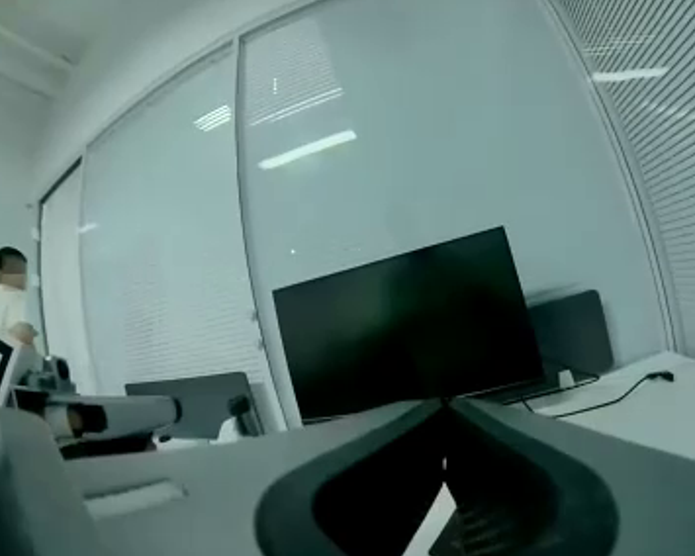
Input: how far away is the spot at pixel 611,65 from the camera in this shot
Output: It's 464 mm away.
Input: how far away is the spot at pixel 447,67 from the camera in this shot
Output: It's 754 mm away.
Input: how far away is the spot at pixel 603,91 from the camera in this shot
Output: It's 537 mm away.
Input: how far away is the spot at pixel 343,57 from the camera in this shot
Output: It's 890 mm away.
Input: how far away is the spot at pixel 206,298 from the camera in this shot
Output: It's 1078 mm away.
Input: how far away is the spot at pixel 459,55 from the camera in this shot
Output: It's 739 mm away.
